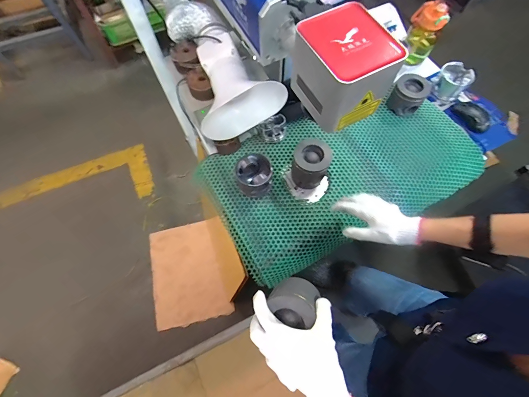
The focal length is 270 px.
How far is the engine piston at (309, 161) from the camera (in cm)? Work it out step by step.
Endpoints: (311, 138), (311, 189)
Actual size ≈ 12.5 cm
Size in the image = 189 - 138 = 51 px
Distance from the camera = focal length · actual size / size in the image = 270 · 12.5 / 51 = 66.2 cm
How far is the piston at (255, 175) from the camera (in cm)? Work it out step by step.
Endpoints: (253, 153), (253, 197)
Actual size ≈ 10.9 cm
Size in the image = 197 - 153 = 44 px
Distance from the camera = focal length · actual size / size in the image = 270 · 10.9 / 44 = 66.9 cm
